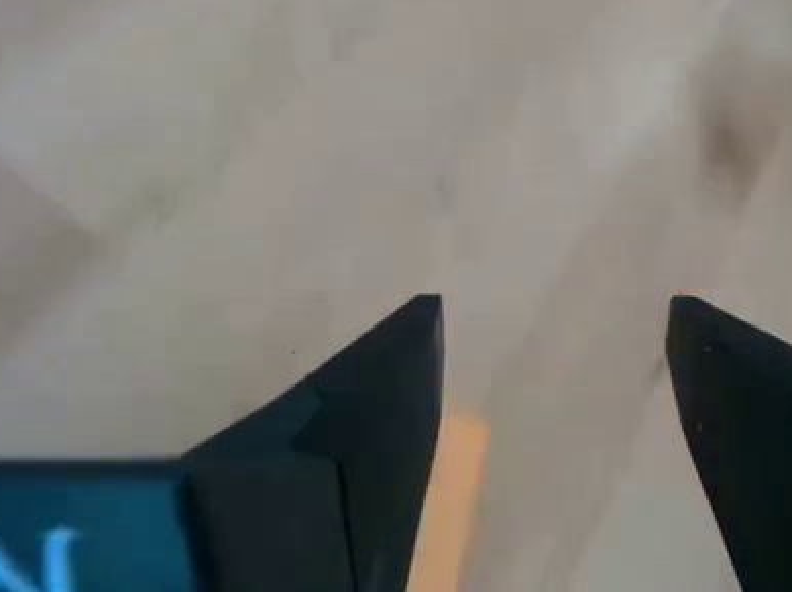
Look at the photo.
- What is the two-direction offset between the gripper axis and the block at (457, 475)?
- 2 cm to the left / 6 cm down
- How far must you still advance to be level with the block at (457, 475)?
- Approx. 4 cm
